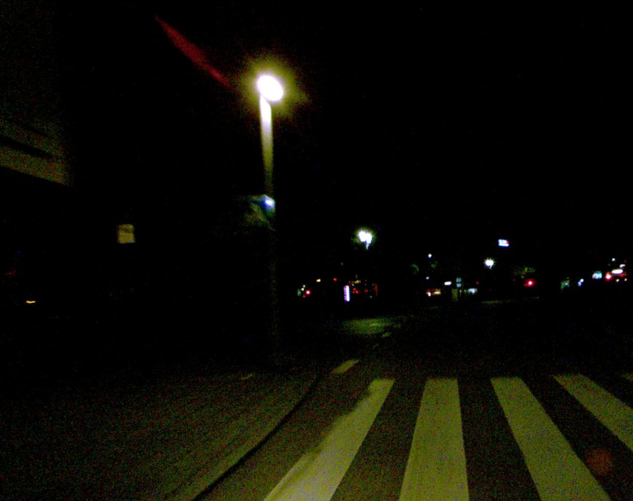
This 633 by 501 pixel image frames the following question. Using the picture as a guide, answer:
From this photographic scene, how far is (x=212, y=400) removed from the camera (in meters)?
7.93

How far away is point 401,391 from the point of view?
750 cm

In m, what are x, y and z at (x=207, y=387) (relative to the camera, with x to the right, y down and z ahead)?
(-1.70, 2.28, 8.81)

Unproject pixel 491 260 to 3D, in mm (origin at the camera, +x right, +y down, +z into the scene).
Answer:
(20989, 976, 56695)

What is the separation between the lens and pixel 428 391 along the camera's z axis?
24.1ft

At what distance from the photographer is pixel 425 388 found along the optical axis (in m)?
7.58

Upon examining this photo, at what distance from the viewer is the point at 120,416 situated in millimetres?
7280

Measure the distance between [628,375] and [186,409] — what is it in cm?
661

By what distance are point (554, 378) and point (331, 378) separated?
3977 millimetres

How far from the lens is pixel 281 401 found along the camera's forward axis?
733cm

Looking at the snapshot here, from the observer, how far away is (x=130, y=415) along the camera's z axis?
734 centimetres

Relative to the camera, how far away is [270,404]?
7.28 meters

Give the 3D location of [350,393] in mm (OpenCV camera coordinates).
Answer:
(552, 2211, 7679)

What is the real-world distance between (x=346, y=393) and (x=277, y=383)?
1.57m

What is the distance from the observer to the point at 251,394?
805 cm
